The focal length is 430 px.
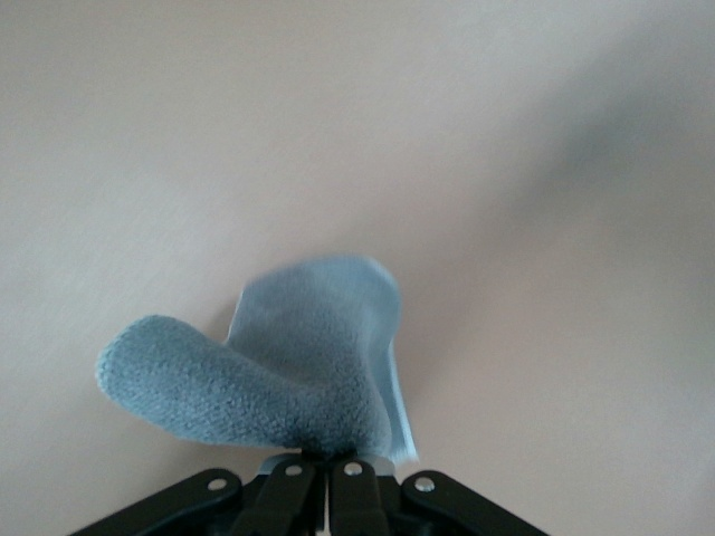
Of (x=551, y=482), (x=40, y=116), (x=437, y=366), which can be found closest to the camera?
(x=40, y=116)

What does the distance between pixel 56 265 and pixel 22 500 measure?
0.134 metres

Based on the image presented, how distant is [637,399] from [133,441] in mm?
444

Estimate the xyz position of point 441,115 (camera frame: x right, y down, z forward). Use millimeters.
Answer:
(67, -131, 361)

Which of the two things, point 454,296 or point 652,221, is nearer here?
point 454,296

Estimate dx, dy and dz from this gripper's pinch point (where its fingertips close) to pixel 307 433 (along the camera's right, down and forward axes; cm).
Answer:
(-0.6, -1.4, -3.5)

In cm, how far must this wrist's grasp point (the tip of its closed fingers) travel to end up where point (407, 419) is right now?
18.0

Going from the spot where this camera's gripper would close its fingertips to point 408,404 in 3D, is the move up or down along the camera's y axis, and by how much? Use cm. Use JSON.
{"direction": "down", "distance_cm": 4.0}

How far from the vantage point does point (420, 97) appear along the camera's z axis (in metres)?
0.354

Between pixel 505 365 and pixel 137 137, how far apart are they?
328mm

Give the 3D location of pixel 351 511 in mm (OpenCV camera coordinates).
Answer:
(-2, 52, 93)

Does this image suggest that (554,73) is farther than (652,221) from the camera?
No

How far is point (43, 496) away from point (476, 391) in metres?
0.301

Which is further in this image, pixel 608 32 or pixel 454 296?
pixel 608 32

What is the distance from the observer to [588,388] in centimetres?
40.4

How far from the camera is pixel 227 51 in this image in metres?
0.299

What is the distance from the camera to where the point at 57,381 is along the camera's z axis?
0.252 metres

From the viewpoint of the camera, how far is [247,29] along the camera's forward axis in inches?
12.02

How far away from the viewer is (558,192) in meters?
0.402

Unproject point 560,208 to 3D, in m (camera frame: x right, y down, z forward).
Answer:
(0.186, -0.060, 0.402)

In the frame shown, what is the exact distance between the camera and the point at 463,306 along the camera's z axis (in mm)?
358

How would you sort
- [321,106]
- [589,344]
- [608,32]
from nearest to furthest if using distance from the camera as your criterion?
[321,106], [589,344], [608,32]

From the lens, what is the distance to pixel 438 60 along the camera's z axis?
0.362 m

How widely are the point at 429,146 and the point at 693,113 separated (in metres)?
0.346

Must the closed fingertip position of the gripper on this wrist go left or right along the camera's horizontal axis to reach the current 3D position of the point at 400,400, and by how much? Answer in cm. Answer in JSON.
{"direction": "right", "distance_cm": 4.0}

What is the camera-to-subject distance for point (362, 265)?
32.6cm

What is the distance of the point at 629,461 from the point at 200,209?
45.1cm
